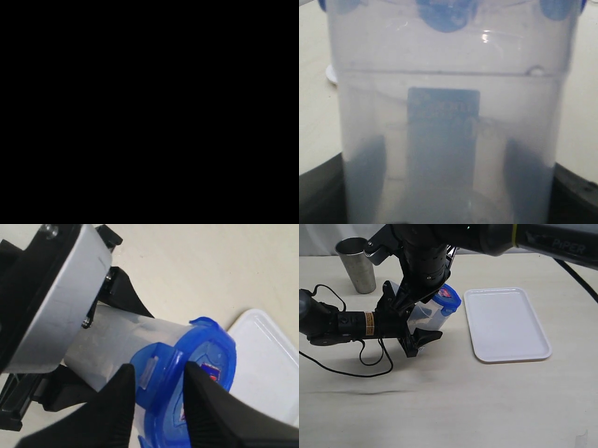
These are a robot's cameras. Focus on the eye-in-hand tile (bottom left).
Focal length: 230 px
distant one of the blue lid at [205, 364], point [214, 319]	Point [214, 319].
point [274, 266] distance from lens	35.7 cm.
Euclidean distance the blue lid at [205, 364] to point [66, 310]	8.1 cm.
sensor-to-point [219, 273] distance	32.8 cm.
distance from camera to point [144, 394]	12.0 cm.
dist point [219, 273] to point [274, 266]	9.8 cm.
